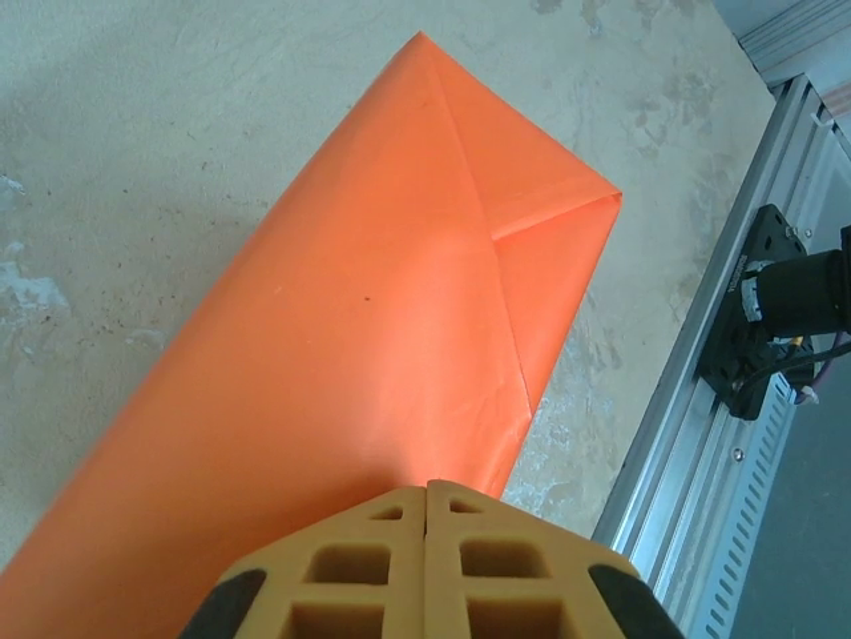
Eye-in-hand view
The axial distance from the jaws to the paper @ 400,306 is 2.0 cm.
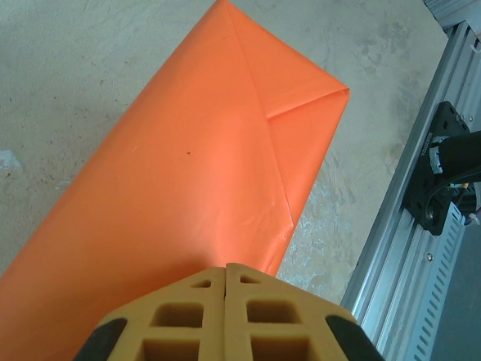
The axial distance from the jaws to the metal rail @ 405,238 is 22.8 cm.
